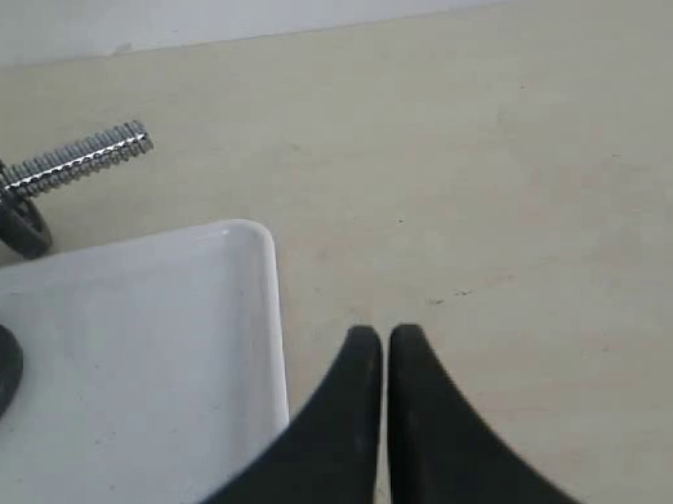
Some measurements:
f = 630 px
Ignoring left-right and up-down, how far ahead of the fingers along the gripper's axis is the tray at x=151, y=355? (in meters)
0.188
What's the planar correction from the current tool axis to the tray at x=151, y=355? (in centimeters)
12.5 to the left, then 12.3 down
